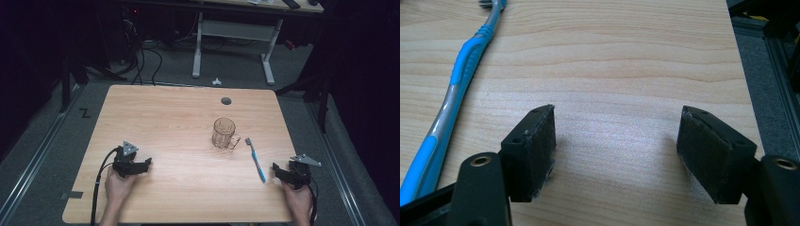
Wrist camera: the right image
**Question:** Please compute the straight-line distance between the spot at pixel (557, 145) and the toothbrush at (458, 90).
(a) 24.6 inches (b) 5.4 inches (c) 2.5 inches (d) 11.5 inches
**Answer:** (c) 2.5 inches

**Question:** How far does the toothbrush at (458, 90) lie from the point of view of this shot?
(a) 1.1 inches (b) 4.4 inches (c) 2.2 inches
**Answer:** (b) 4.4 inches

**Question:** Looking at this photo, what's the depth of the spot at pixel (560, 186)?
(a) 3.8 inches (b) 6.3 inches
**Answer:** (a) 3.8 inches

